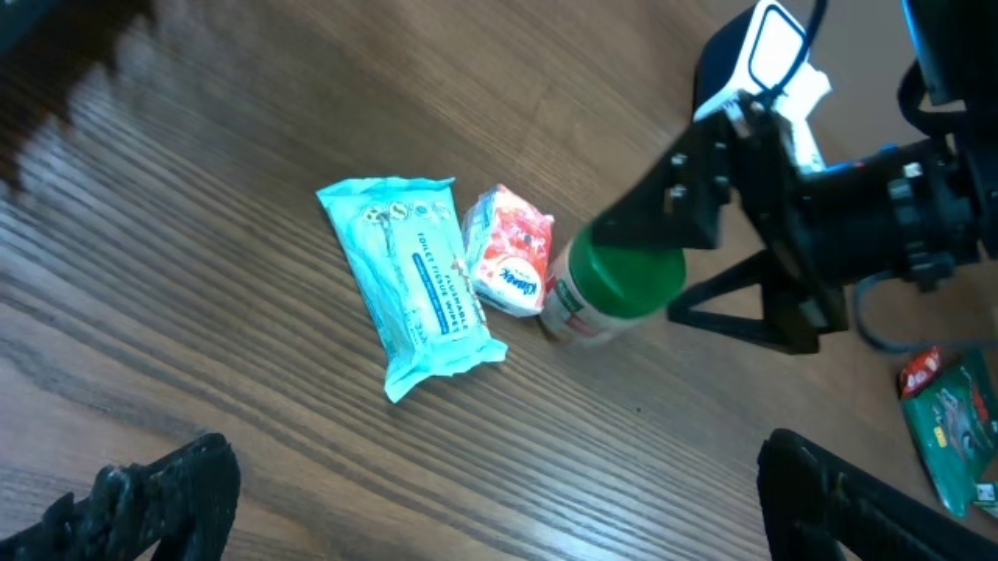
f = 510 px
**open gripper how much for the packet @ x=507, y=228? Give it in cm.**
5.3

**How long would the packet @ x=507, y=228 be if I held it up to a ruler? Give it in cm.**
7.5

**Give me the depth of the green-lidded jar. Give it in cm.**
28.6

